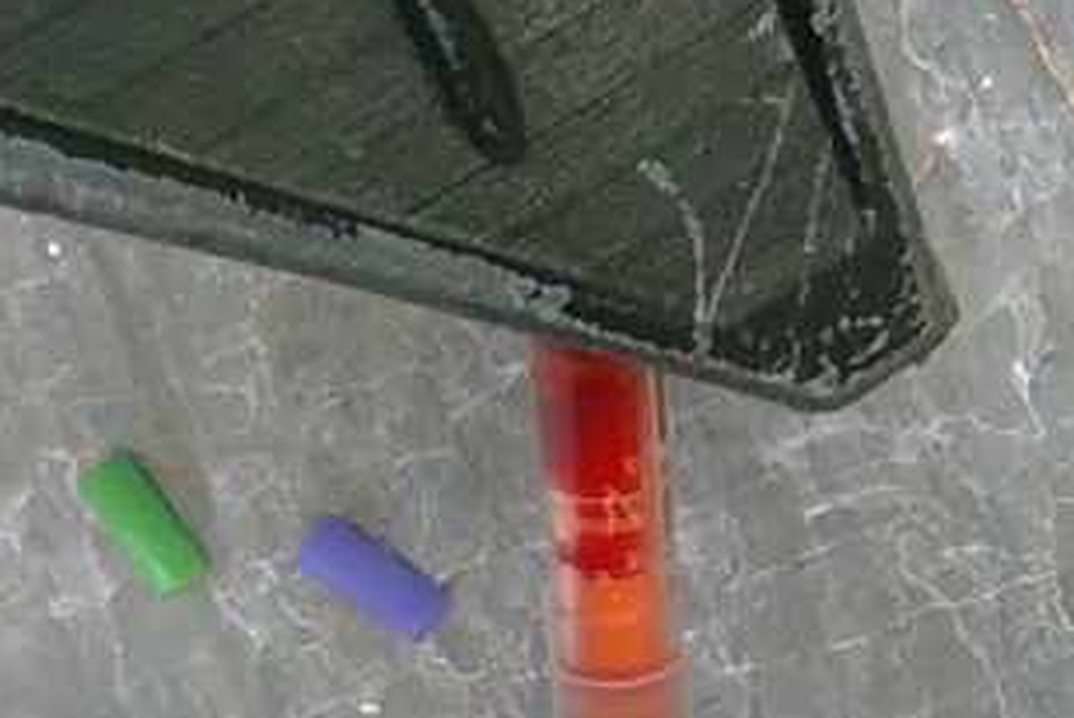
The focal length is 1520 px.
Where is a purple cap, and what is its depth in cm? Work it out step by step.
Position in the image: (355, 565)
Opposite edges: (309, 534), (440, 622)
Span in the image = sqrt((440 - 309)^2 + (622 - 534)^2) = 158 px
Real span ≈ 3.2 cm
Depth = focal length * real span / span in the image = 1520 * 3.2 / 158 = 30.8 cm
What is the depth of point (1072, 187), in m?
0.26
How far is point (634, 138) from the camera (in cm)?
9.5
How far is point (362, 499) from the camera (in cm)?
30.9
